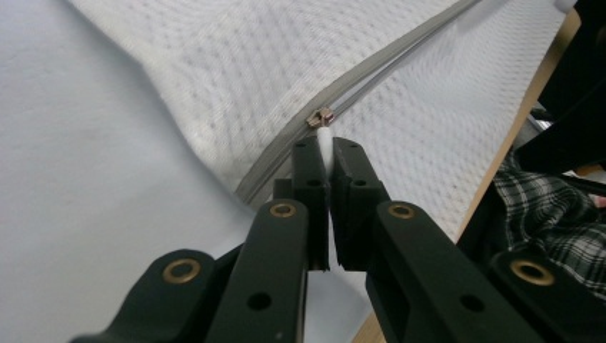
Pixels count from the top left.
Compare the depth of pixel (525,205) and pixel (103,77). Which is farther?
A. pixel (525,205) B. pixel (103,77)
A. pixel (525,205)
